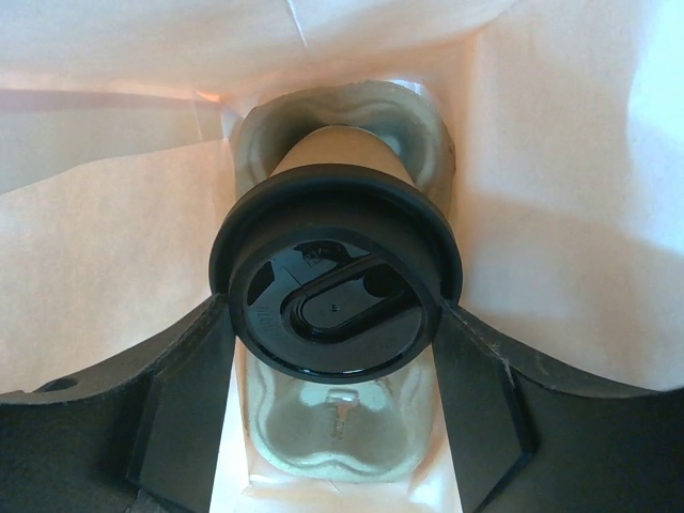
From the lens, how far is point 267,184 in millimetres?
127

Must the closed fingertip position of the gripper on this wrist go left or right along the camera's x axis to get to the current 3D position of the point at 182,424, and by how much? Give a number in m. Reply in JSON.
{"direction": "left", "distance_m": 0.037}

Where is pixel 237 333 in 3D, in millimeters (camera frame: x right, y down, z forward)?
(-35, 25, 139)

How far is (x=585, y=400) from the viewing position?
6.3cm

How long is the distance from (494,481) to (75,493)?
84mm

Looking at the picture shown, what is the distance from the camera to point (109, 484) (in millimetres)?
71

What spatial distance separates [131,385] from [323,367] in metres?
0.076

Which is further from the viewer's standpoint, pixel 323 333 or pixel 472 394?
pixel 323 333

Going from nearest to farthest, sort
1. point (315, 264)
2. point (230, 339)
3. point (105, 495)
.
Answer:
point (105, 495) < point (315, 264) < point (230, 339)

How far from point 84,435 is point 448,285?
109mm

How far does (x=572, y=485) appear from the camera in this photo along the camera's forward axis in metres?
0.067

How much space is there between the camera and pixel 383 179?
126 mm

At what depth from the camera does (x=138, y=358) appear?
3.56 inches

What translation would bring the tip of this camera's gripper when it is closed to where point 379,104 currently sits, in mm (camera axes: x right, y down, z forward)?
(20, -89, 44)

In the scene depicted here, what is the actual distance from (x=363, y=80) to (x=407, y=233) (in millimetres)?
99

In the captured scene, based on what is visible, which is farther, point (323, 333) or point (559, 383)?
point (323, 333)

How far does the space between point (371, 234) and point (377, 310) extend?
0.030 m

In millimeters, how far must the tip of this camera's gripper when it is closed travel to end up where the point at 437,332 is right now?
38

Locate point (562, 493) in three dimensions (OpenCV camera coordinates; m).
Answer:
(0.037, 0.040, 0.070)

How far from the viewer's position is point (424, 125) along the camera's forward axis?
195mm

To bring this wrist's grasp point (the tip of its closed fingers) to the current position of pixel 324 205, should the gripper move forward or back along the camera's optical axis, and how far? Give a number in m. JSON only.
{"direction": "back", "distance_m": 0.026}

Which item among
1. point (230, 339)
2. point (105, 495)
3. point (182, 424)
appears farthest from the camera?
point (230, 339)

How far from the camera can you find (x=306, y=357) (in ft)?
0.470

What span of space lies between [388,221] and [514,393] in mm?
59

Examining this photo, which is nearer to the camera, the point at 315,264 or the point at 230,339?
the point at 315,264

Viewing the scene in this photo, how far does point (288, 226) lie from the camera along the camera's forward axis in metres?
0.120

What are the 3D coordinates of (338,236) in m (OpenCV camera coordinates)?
(-0.001, -0.006, 0.118)
